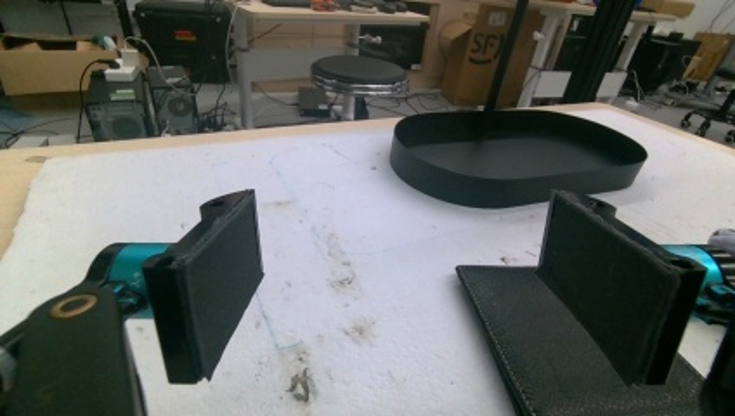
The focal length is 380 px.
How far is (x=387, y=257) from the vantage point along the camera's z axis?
263mm

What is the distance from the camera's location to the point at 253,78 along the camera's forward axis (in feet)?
5.680

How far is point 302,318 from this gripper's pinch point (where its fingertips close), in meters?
0.122

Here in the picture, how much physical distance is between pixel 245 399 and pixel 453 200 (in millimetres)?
226

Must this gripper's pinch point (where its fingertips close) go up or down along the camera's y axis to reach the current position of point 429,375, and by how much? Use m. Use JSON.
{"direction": "down", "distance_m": 0.077}

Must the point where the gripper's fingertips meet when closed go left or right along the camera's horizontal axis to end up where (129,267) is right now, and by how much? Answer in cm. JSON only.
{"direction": "left", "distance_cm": 5.8}

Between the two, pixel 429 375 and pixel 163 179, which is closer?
pixel 429 375

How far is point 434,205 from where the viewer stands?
1.073 feet

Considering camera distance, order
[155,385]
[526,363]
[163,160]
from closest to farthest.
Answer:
[155,385]
[526,363]
[163,160]

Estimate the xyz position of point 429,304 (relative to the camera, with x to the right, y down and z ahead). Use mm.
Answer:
(38, 59, 231)

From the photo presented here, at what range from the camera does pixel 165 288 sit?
0.064 m

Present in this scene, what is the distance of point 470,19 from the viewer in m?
2.529

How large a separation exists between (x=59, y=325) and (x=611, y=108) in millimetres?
802

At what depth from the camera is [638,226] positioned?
0.334 meters

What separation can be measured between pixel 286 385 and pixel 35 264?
0.176m

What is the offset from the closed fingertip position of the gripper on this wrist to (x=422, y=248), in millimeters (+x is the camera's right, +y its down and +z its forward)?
(30, 22, 162)

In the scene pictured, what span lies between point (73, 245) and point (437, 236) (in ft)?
0.816

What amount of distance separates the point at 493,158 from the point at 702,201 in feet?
0.708

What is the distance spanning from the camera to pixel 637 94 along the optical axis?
130.77 inches

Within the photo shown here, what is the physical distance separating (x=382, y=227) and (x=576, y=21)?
2.654m

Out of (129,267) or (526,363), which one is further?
(526,363)

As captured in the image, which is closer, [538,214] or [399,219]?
[399,219]

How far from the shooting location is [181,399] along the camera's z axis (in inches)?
6.59

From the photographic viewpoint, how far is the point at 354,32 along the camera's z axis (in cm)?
187.1

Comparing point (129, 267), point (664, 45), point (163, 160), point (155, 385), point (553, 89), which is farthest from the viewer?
point (664, 45)

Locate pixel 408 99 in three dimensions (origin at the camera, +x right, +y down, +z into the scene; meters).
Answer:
(0.294, -0.787, 2.729)

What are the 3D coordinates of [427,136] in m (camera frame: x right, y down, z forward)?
(0.069, -0.083, 0.435)
